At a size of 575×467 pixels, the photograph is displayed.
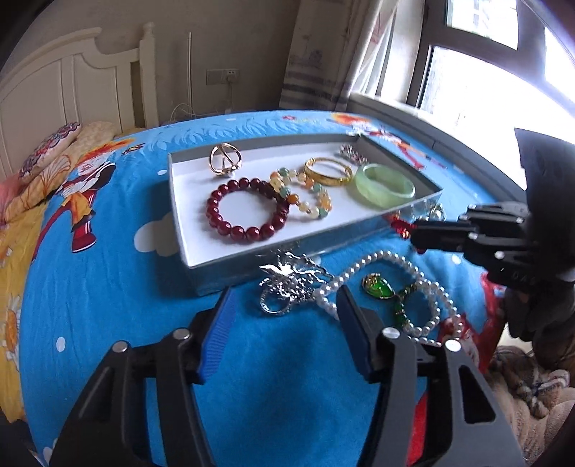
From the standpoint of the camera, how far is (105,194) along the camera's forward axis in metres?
0.203

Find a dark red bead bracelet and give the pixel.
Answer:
(248, 208)

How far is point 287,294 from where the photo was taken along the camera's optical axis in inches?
5.45

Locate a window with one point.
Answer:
(485, 79)

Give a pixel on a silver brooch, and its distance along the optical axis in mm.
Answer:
(288,284), 140 mm

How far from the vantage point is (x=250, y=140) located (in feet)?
0.831

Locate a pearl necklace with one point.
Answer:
[372, 257]

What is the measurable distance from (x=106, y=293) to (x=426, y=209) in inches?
13.04

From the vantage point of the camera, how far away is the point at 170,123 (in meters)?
0.871

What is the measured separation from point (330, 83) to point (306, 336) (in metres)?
0.936

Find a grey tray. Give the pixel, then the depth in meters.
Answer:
(201, 277), 0.121 meters

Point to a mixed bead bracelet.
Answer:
[306, 194]

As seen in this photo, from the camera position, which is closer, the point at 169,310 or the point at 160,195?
the point at 169,310

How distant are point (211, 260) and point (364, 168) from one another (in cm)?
21.2

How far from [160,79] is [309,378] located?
121.6 centimetres

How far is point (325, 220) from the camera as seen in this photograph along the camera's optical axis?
0.655ft

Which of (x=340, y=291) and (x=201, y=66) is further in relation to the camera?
(x=201, y=66)

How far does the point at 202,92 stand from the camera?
2.926ft

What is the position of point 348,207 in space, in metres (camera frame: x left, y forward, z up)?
(-0.063, 0.219, 0.029)

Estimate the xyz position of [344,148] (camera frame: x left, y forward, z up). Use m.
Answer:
(-0.087, 0.307, 0.132)

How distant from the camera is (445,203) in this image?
0.874ft

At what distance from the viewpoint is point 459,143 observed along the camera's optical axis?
15.82 inches

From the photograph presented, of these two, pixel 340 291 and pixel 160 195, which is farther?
pixel 160 195
